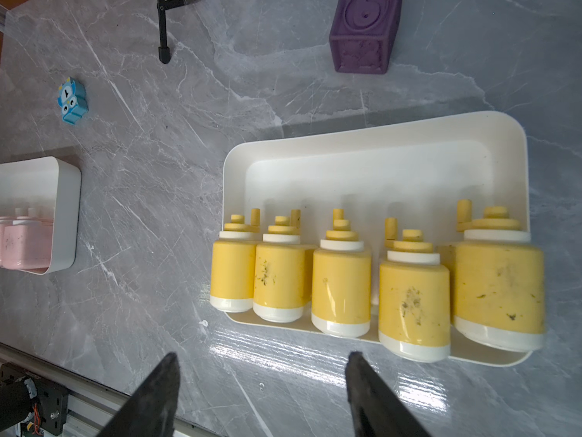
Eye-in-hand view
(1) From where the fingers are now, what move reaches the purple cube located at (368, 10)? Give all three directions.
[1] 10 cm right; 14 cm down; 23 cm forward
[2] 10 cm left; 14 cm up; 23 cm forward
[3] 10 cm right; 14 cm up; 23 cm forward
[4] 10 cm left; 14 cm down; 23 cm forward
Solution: 3
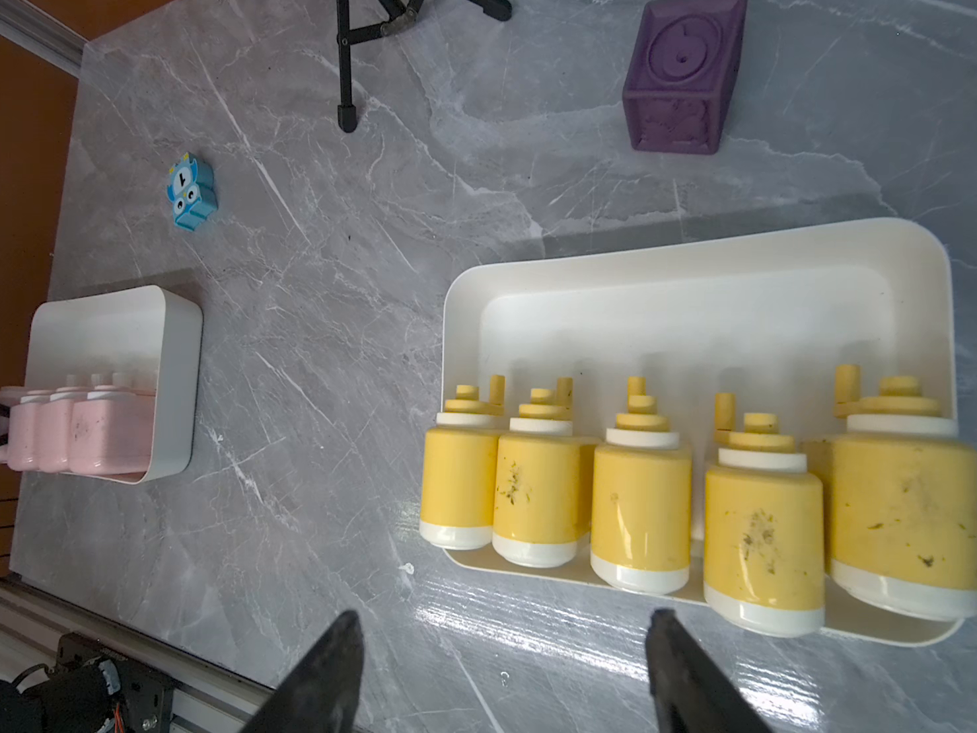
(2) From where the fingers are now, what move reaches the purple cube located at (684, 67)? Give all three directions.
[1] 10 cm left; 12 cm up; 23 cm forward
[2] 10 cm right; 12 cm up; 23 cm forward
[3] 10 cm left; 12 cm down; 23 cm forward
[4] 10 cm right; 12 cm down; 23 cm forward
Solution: 2
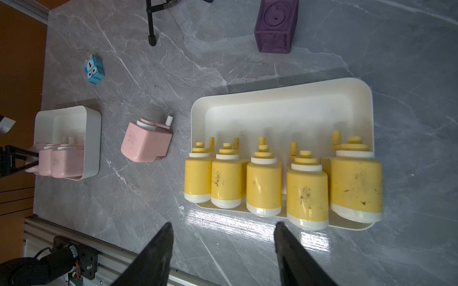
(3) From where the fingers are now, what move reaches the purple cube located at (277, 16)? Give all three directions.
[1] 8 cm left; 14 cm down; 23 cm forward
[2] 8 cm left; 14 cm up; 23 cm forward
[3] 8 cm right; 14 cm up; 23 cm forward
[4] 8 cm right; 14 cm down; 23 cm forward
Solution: 3
